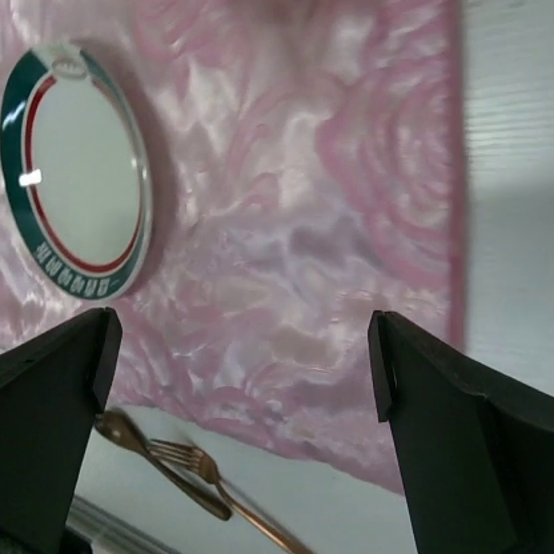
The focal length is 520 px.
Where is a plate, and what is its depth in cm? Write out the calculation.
Location: (71, 145)
Endpoints: (55, 44), (96, 298)
Size in pixels = sqrt((96 - 55)**2 + (298 - 44)**2) = 257 px
Physical size ~ 19.3 cm
Depth = focal length * physical size / size in pixels = 520 * 19.3 / 257 = 39.1 cm
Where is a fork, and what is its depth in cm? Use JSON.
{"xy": [192, 458], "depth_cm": 42.0}
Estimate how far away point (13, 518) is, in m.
0.094
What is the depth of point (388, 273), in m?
0.267
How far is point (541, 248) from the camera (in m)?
0.224
